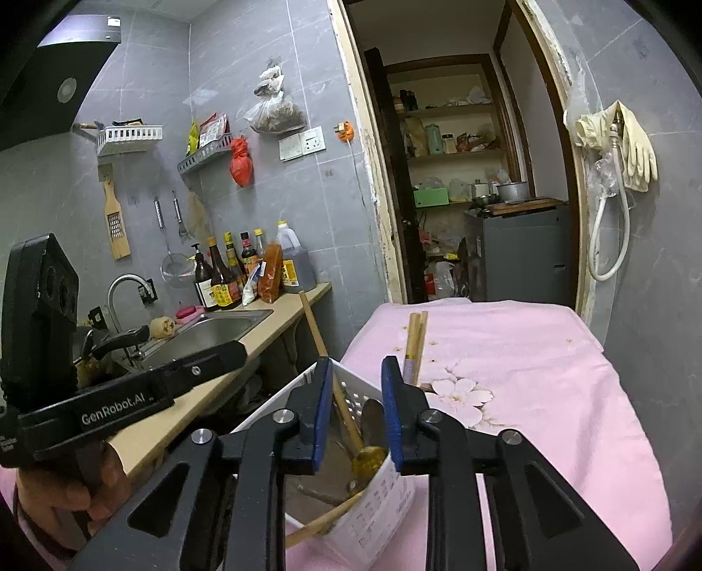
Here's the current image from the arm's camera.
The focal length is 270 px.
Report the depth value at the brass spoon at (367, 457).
163 mm

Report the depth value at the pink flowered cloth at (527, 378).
332 mm

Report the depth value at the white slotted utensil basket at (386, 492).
144 mm

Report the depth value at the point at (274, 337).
654 mm

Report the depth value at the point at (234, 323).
831 mm

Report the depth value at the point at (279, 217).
933 mm

